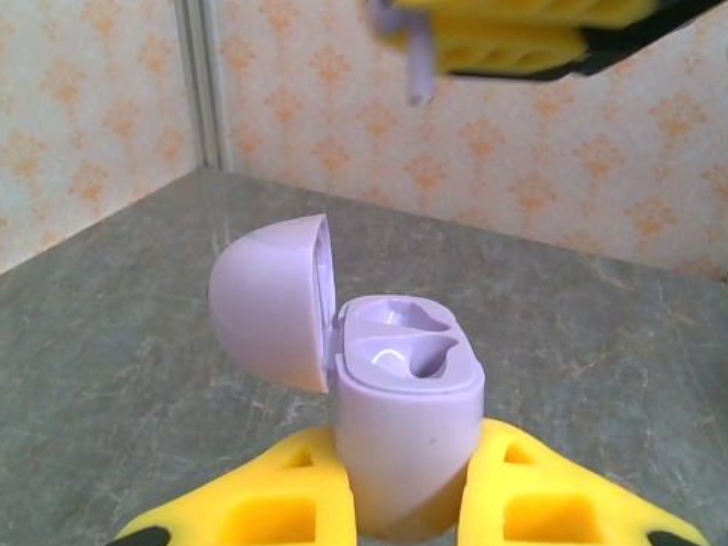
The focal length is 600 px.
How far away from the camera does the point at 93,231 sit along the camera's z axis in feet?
2.331

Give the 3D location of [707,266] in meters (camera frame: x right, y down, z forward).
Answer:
(0.405, -0.008, 0.678)

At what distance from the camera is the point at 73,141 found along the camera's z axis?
0.705 m

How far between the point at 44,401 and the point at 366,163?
485 mm

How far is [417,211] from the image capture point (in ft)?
2.673

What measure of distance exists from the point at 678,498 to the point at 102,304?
0.519 m

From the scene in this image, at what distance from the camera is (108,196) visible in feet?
2.531

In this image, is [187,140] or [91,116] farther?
[187,140]

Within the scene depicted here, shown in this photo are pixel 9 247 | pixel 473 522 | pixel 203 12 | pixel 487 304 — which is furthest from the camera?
pixel 203 12

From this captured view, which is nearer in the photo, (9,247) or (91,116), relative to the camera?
(9,247)

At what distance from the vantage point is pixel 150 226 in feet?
2.357

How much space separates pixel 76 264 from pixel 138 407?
9.63 inches

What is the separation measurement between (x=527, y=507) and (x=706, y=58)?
2.139 feet

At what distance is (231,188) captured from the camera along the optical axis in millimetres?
811

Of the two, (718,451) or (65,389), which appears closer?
(718,451)

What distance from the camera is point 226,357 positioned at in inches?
20.71

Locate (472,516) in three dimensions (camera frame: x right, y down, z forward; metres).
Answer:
(0.012, 0.026, 0.065)

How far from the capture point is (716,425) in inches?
18.00

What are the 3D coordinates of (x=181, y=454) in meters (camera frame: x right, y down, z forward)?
(-0.130, 0.129, 0.439)

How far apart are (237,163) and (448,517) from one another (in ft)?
2.887

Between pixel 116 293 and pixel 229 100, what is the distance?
375mm

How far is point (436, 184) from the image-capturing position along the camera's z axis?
782mm

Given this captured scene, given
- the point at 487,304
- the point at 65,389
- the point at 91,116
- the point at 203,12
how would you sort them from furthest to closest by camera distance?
the point at 203,12 > the point at 91,116 > the point at 487,304 > the point at 65,389
